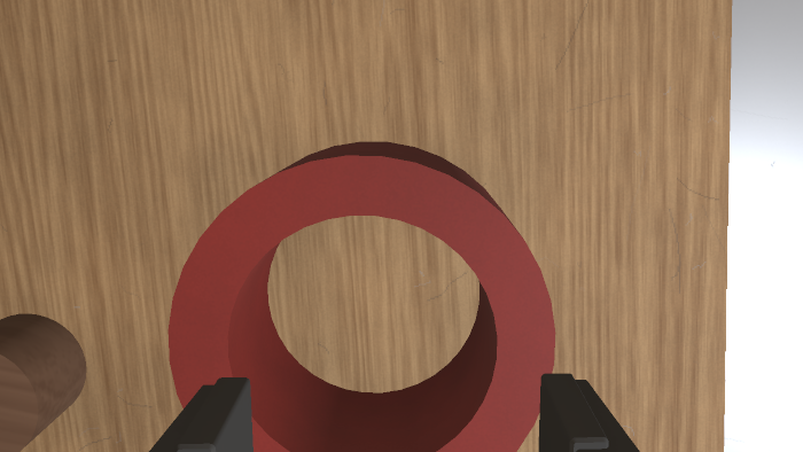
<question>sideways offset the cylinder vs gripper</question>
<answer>left 0.12 m</answer>
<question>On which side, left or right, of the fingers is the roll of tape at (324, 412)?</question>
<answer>left</answer>
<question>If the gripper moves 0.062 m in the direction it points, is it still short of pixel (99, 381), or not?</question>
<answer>yes</answer>
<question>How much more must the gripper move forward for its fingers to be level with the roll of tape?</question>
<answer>0.09 m</answer>
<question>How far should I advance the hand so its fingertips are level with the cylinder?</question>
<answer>0.08 m</answer>
